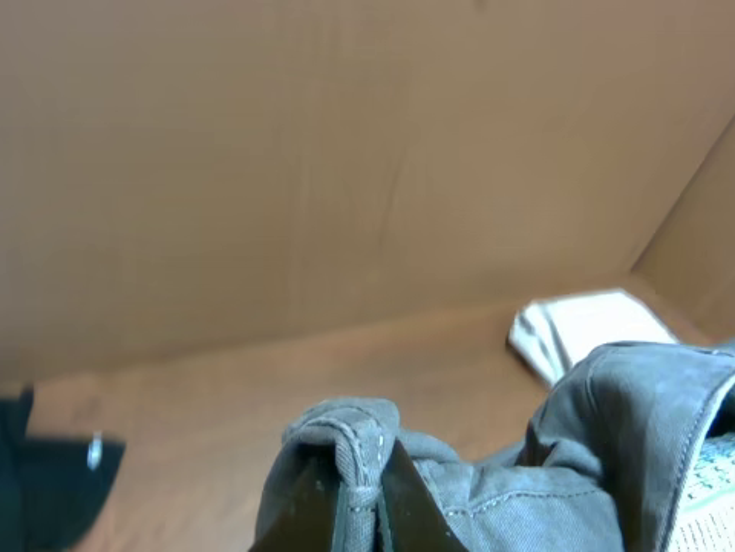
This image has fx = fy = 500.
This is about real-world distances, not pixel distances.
The Euclidean distance from the spot at [458, 356] to the spot at [492, 95] measures 44 centimetres.
The picture puts the spot at [458, 356] at a depth of 87 centimetres.
The distance from the camera to the spot at [16, 166] comes out to 48 centimetres.
Looking at the spot at [507, 230] and the spot at [492, 95], the one further back is the spot at [507, 230].
Ranking the spot at [268, 181] and the spot at [221, 353] by depth, the farther comes out as the spot at [221, 353].
The distance separating the spot at [303, 282] and the spot at [507, 230] is roughly 37 centimetres.
Measured from the camera, the spot at [303, 282] is 76 centimetres away.
The spot at [16, 166] and the spot at [268, 181] are 26 centimetres apart.
